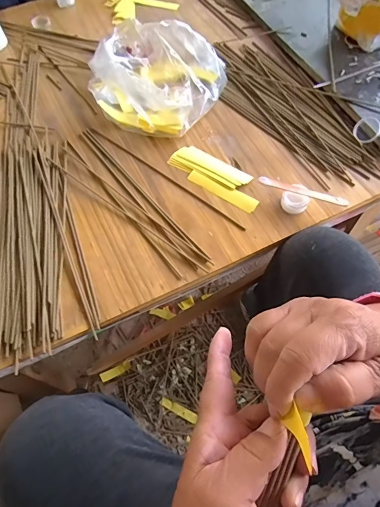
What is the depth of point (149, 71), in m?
0.521
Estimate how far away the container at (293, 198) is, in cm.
48.1
